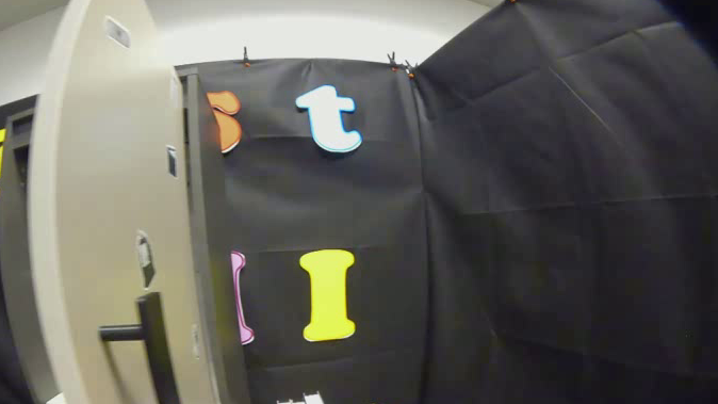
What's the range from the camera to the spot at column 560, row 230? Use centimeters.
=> 72.9 cm from the camera.
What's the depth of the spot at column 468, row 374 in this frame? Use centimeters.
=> The spot at column 468, row 374 sits about 86.8 cm away.
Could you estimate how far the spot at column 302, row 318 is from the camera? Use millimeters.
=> Close to 884 mm.
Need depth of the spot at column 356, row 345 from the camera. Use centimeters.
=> Maybe 91.1 cm.
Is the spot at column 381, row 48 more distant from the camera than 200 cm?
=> no
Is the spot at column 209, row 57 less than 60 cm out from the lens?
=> no
